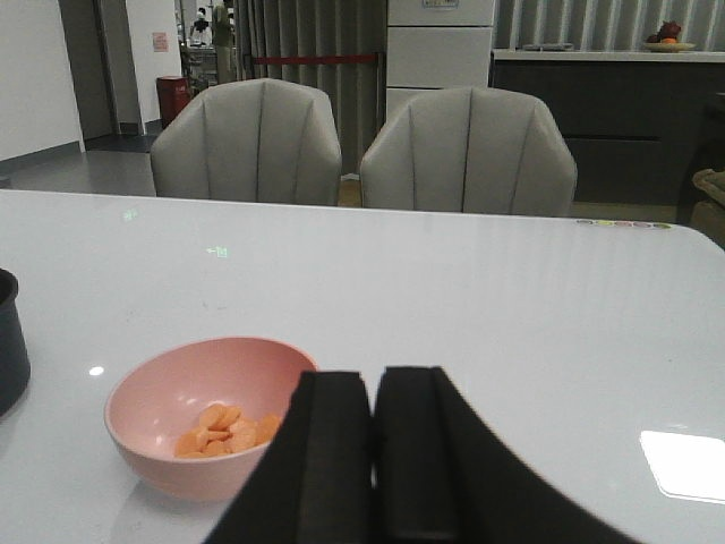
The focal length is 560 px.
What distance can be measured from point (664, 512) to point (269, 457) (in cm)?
34.7

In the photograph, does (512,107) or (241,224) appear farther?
(512,107)

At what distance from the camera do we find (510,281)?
26.00 inches

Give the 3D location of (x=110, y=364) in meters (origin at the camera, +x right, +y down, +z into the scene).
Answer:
(-0.218, 0.092, 0.491)

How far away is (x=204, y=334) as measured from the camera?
0.541 m

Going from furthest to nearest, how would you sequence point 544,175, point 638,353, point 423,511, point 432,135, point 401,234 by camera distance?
point 432,135, point 544,175, point 401,234, point 638,353, point 423,511

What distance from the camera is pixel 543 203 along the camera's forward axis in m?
1.216

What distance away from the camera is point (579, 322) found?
569mm

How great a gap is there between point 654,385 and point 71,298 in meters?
0.580

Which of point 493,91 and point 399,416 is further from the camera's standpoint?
point 493,91

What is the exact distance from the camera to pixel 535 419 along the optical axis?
0.424 metres

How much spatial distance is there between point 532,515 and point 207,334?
1.648ft

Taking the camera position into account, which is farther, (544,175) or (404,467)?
(544,175)

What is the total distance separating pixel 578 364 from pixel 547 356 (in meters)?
0.026

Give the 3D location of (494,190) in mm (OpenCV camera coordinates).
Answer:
(313, -158, 1299)

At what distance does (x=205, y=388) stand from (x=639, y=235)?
0.666m

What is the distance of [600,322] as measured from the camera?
1.867ft

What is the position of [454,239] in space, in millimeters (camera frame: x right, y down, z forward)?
(135, -27, 792)

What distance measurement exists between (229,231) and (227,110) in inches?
27.55

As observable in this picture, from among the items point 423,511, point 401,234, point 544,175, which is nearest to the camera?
point 423,511

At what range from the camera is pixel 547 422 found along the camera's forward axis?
42.2 cm

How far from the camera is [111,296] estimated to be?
24.41 inches

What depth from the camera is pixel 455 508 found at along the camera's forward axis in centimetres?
8.0
